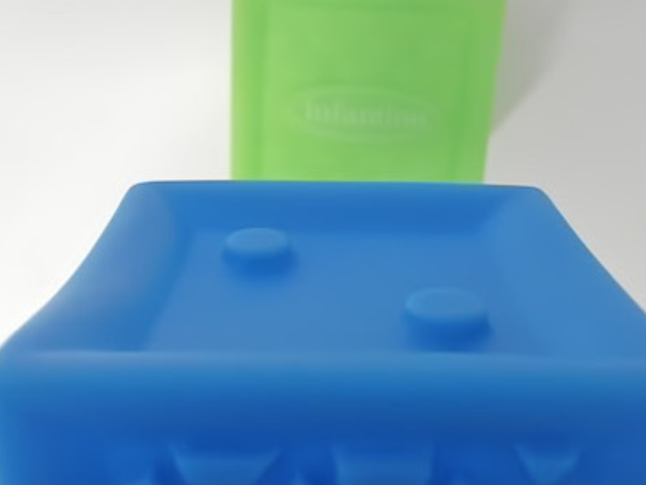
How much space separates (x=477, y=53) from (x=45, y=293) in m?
0.143

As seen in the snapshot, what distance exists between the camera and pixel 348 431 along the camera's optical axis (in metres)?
0.069

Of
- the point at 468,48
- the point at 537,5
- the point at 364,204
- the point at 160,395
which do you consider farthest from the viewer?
the point at 537,5

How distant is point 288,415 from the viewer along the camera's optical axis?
6.9 centimetres

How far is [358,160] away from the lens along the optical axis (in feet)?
0.577

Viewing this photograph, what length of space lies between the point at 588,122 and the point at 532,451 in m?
0.171

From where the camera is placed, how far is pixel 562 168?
0.230m

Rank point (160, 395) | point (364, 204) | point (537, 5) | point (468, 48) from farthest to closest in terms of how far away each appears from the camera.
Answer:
point (537, 5)
point (468, 48)
point (364, 204)
point (160, 395)

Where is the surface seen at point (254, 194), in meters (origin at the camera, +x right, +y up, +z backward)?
(-0.008, 0.006, -0.107)

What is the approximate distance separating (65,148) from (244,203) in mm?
141

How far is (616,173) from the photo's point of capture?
0.753ft

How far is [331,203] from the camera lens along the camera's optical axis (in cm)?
10.6

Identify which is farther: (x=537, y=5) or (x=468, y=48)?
(x=537, y=5)

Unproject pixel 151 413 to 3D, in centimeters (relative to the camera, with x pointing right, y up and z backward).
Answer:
(-1.3, -1.3, -6.9)

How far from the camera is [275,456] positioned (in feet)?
0.230

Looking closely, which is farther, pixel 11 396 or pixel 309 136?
pixel 309 136

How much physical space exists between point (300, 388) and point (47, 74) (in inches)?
7.09

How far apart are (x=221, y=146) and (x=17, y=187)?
0.185 feet

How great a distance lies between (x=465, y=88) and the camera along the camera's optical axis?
169mm

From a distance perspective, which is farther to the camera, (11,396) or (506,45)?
(506,45)

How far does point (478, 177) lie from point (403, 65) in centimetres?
2.7

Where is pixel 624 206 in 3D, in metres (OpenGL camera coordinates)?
(0.082, 0.010, -0.233)

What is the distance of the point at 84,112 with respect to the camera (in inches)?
9.01
